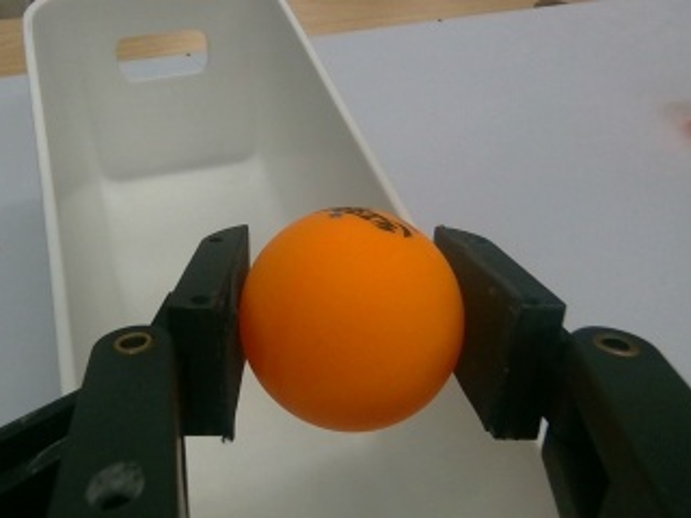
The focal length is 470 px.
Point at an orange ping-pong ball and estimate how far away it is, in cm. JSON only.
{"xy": [353, 318], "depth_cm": 7.7}
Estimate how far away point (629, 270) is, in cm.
25.3
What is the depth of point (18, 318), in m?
0.21
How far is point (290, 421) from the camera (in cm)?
19.6
